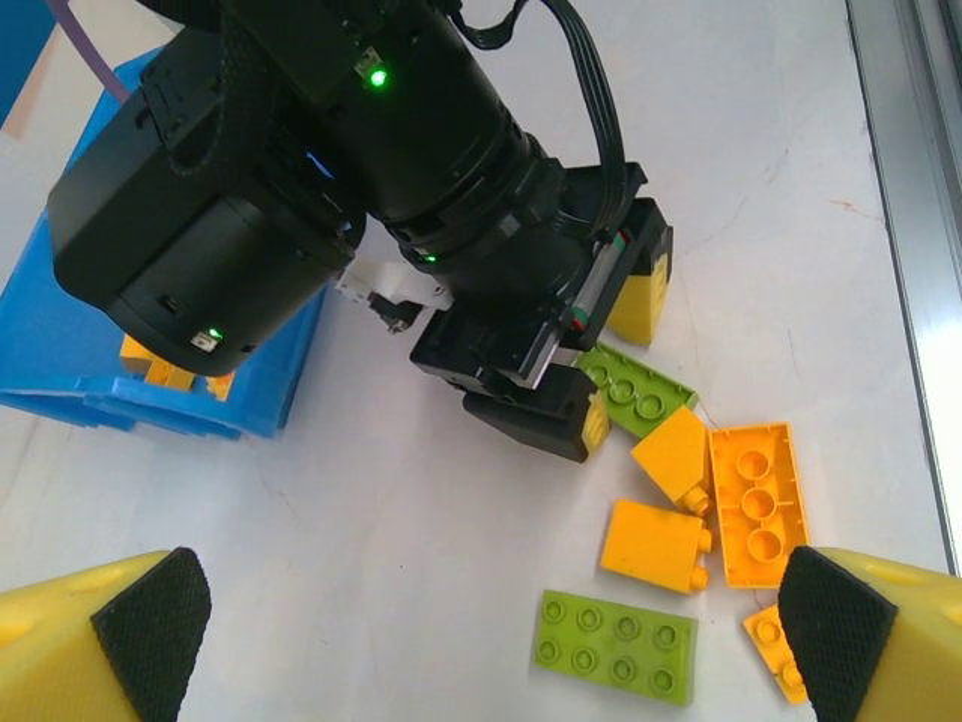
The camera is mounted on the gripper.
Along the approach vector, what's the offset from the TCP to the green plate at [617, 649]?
0.095 m.

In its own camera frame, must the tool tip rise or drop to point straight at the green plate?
Down.

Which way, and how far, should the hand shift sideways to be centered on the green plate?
Right: 0.053 m.

